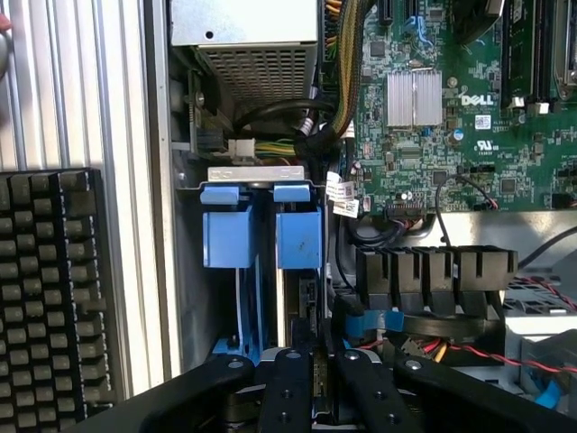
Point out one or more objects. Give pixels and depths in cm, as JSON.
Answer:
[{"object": "edge-on disk", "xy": [315, 311], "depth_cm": 17.6}, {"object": "blue carriers", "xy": [261, 231], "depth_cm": 19.9}]

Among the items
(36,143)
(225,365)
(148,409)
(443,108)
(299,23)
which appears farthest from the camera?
(36,143)

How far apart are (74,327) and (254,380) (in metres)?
0.273

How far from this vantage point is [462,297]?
0.230m

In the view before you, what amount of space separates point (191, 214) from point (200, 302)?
5.8 centimetres

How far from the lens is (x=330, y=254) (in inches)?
12.16

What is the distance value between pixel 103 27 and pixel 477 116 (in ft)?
1.102

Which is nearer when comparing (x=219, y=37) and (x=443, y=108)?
(x=219, y=37)

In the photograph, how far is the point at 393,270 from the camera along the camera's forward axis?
0.762 ft

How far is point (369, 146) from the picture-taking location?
29.7 cm

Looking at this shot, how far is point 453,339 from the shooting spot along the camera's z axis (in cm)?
21.5

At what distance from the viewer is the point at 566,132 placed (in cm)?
29.4

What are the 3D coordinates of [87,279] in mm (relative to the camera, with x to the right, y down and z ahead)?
(-172, 50, 302)

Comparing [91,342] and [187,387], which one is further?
[91,342]

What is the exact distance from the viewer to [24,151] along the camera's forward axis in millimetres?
324

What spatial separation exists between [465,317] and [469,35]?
19.5 centimetres

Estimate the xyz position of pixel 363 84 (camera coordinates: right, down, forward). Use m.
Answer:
(0.063, -0.113, 0.293)

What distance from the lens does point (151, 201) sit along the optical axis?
328mm
